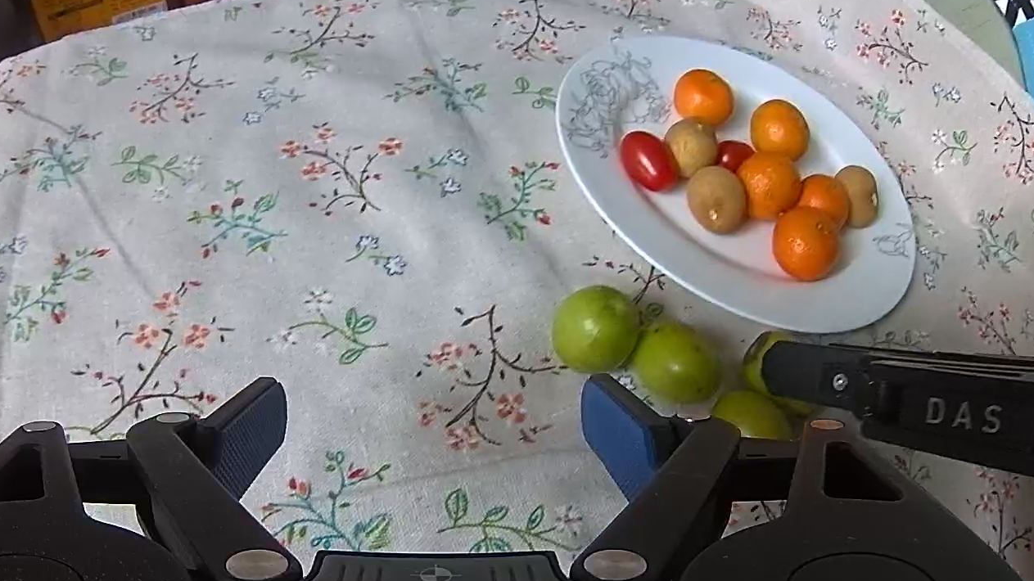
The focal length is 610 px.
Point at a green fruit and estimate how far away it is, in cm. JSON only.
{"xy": [598, 322], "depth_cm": 19.4}
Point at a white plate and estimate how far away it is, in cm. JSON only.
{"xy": [616, 89], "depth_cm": 30.3}
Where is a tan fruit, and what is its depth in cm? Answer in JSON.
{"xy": [715, 196], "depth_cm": 23.9}
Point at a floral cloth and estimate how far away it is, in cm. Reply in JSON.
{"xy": [315, 186], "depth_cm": 26.1}
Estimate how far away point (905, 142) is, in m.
0.32
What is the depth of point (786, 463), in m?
0.08
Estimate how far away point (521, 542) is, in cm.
17.1
